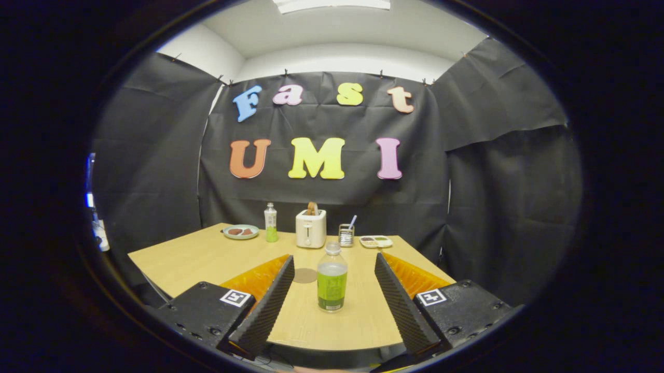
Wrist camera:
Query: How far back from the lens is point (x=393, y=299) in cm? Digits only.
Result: 8.5
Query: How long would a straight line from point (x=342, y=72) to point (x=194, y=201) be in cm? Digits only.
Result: 167.8
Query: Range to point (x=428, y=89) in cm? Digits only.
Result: 98.1
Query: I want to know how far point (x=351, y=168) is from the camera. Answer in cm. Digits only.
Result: 100.6
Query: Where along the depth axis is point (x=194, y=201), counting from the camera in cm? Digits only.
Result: 92.7
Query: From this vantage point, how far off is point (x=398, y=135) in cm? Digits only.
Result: 100.4
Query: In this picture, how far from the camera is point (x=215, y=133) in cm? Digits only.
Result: 99.8
